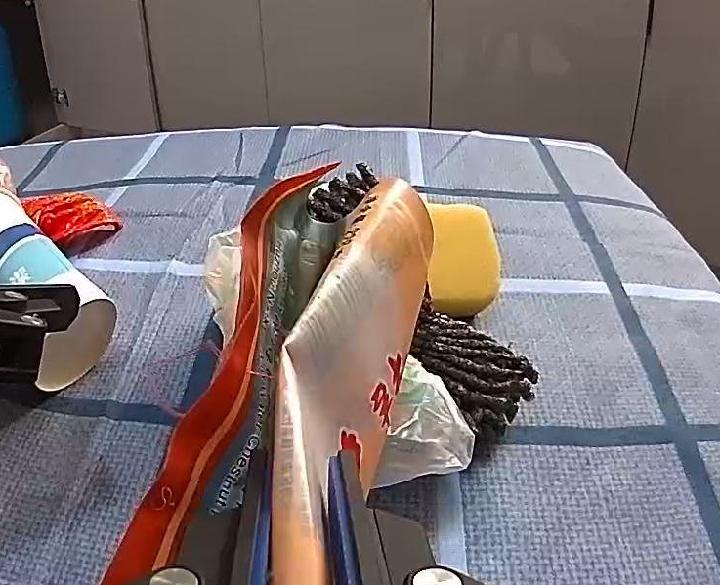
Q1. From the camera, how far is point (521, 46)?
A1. 108.8cm

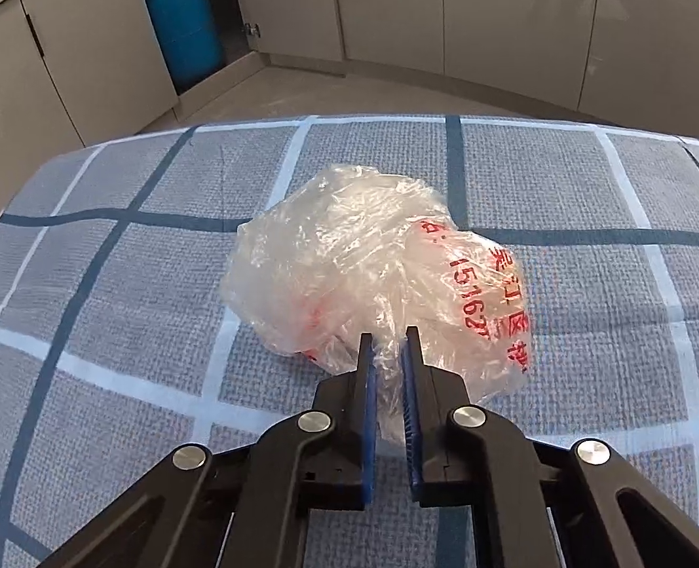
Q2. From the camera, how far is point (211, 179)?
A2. 25.5cm

